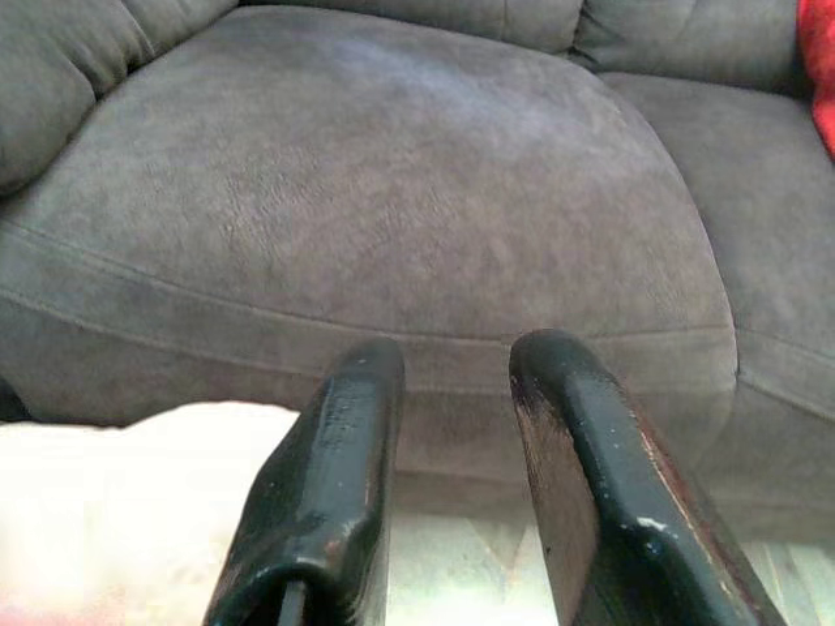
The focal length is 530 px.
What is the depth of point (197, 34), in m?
0.500
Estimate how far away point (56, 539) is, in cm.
30.0
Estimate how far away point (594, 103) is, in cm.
50.4
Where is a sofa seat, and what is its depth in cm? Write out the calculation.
Position in the image: (315, 181)
Opposite edges: (18, 192), (722, 287)
Span in pixels = sqrt((722 - 18)^2 + (287 - 192)^2) = 710 px
True span: about 46.8 cm
Depth = focal length * true span / span in pixels = 530 * 46.8 / 710 = 34.9 cm
